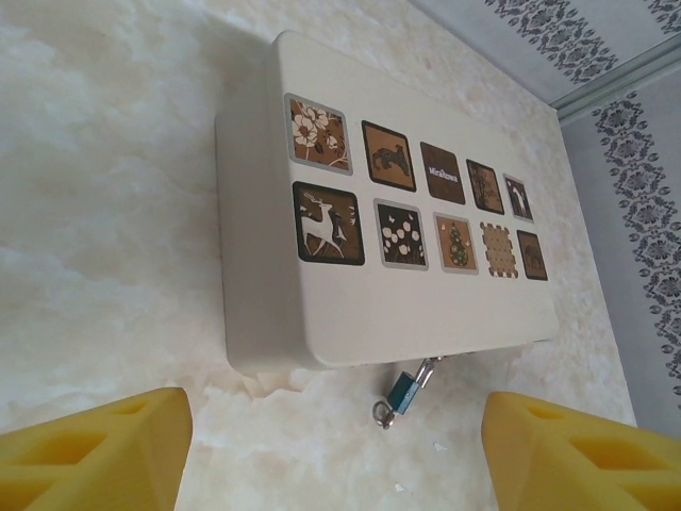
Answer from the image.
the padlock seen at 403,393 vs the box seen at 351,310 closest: the box
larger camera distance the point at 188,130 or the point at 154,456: the point at 188,130
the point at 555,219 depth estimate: 600 mm
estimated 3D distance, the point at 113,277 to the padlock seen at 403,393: 196 mm
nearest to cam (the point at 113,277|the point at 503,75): the point at 113,277
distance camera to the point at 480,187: 303 mm
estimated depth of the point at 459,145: 300 mm
